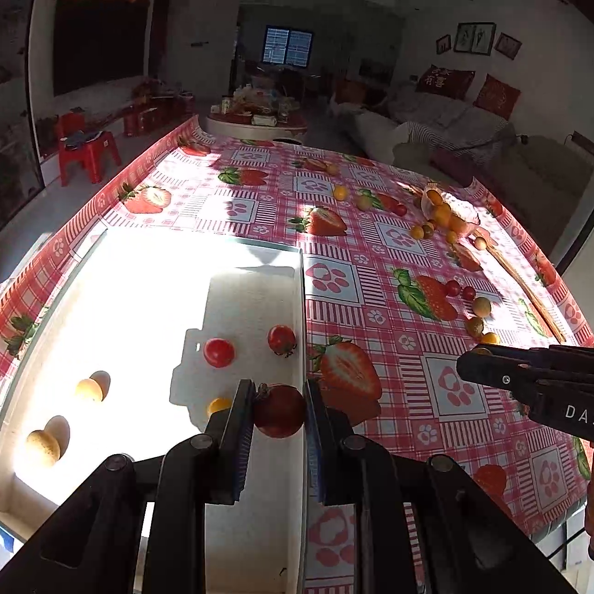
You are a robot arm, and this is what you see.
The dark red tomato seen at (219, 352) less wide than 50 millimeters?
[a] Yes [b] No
[a] Yes

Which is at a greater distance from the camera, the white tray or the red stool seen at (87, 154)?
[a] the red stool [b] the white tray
[a] the red stool

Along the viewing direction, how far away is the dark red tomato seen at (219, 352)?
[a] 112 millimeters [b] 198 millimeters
[b] 198 millimeters

